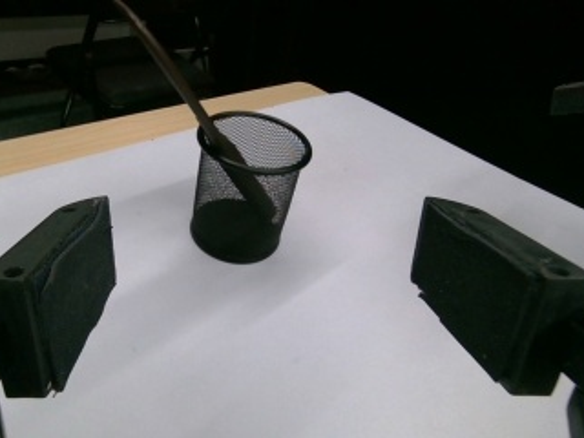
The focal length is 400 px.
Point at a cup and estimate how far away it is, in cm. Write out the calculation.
Pixel: (238, 221)
Edges: (245, 261), (256, 113)
Size in the image = √((256 - 245)² + (261 - 113)²) = 148 px
True size ≈ 12.6 cm
Depth = focal length · true size / size in the image = 400 · 12.6 / 148 = 34.1 cm
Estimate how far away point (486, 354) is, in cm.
8.1
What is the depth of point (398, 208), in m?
0.44
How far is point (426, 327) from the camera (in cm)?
32.0
